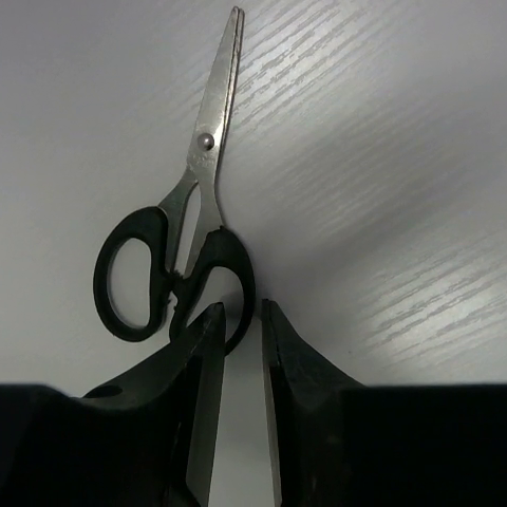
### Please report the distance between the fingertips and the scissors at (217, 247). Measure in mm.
25 mm.

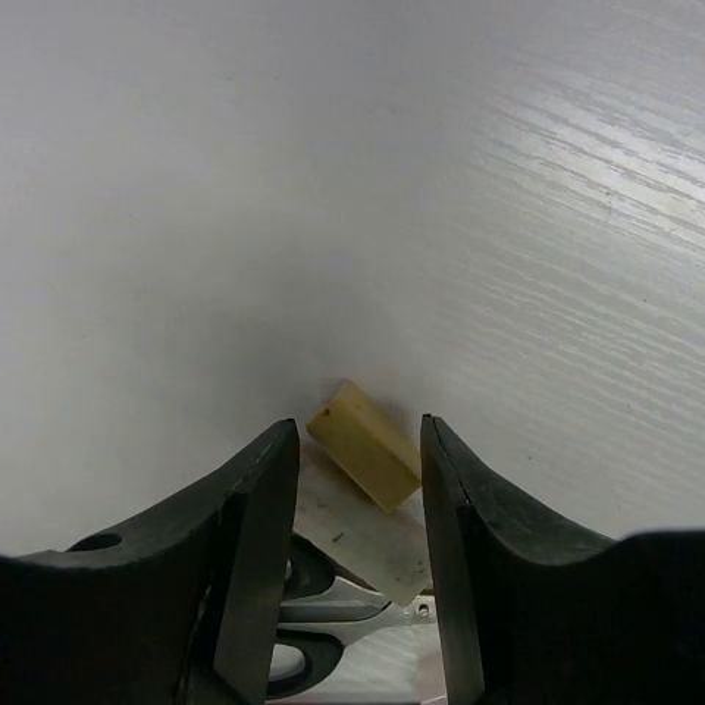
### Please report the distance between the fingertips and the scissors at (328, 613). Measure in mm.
65 mm.

